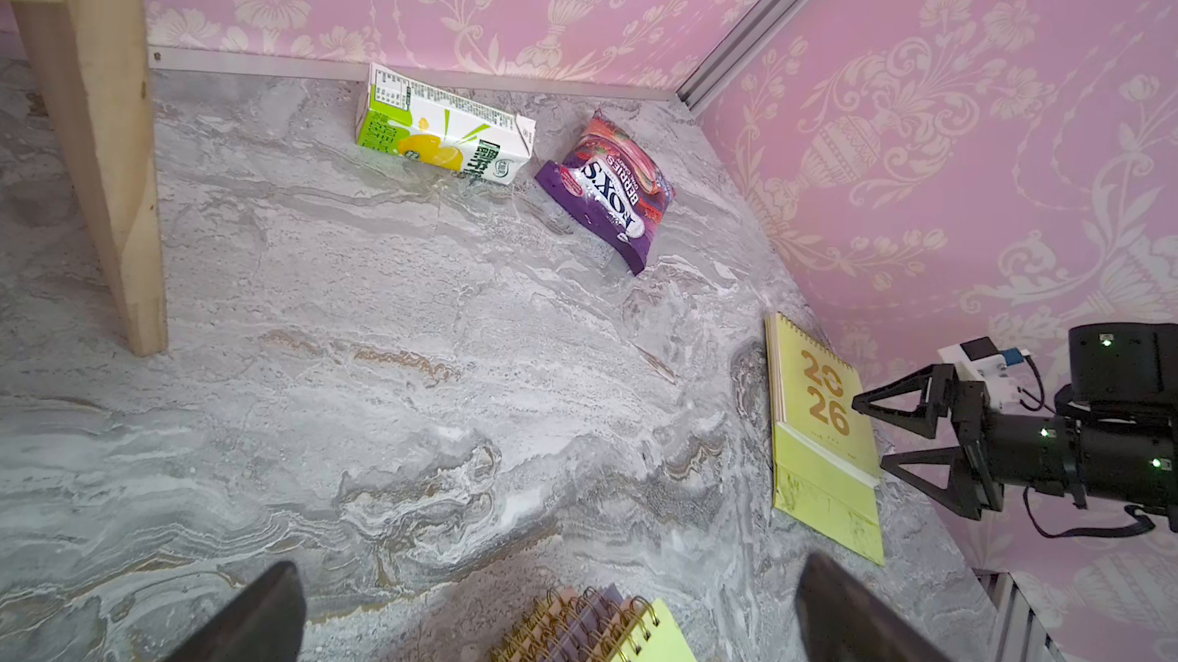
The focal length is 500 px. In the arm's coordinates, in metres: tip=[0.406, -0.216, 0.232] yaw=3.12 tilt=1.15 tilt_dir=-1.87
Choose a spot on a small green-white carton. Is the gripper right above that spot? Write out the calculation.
Small green-white carton: pixel (421, 123)
Going straight down, the gripper lands at: (323, 633)
Offset right in the picture ≈ -0.012 m (measured parallel to the ground, though from here the point appears right of the landing spot)
Offset up in the picture ≈ 0.303 m
Picture right, in the arm's axes = (cos(yaw), sin(yaw)) = (cos(3.12), sin(3.12)) = (-1.000, 0.022)
Picture up, in the arm's axes = (-sin(yaw), cos(yaw)) = (-0.022, -1.000)
Move = offset right × picture right + offset up × picture up = -0.012 × (-1.000, 0.022) + 0.303 × (-0.022, -1.000) = (0.005, -0.303) m
Target = tip + move = (0.406, -0.216) + (0.005, -0.303) = (0.411, -0.519) m
Distance to move = √(0.005² + (-0.303)²) = 0.303 m
Lined up (within 0.02 m)? 0.303 ≥ 0.02, so no
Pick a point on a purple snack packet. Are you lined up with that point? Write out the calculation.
Purple snack packet: pixel (606, 182)
Going straight down, the gripper lands at: (323, 633)
Offset right in the picture ≈ 0.165 m
Offset up in the picture ≈ 0.341 m
Picture right, in the arm's axes = (cos(yaw), sin(yaw)) = (cos(3.12), sin(3.12)) = (-1.000, 0.022)
Picture up, in the arm's axes = (-sin(yaw), cos(yaw)) = (-0.022, -1.000)
Move = offset right × picture right + offset up × picture up = 0.165 × (-1.000, 0.022) + 0.341 × (-0.022, -1.000) = (-0.173, -0.337) m
Target = tip + move = (0.406, -0.216) + (-0.173, -0.337) = (0.233, -0.553) m
Distance to move = √((-0.173)² + (-0.337)²) = 0.379 m
Lined up (within 0.02 m)? 0.379 ≥ 0.02, so no
